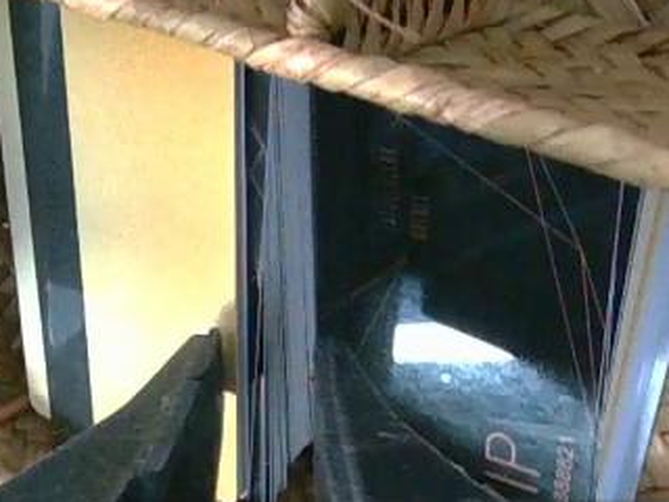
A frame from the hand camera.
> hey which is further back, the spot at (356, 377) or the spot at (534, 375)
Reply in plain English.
Of the spot at (356, 377) and the spot at (534, 375), the one sitting further away is the spot at (534, 375).
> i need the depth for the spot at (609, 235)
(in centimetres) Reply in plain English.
The spot at (609, 235) has a depth from the camera of 14.4 centimetres.
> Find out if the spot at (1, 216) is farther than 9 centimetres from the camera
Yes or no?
Yes.
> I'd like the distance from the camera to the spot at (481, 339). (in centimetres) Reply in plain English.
The spot at (481, 339) has a depth from the camera of 16.2 centimetres.
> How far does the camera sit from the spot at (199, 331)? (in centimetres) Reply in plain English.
The range from the camera to the spot at (199, 331) is 14.9 centimetres.
